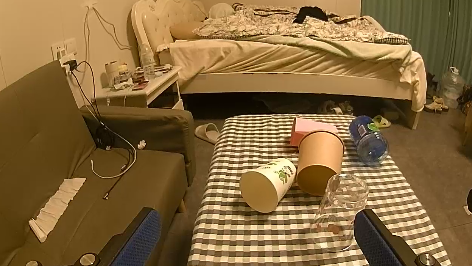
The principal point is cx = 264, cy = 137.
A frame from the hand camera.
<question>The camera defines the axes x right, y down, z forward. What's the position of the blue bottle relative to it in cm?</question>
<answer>[23.5, 0.2, 43.8]</answer>
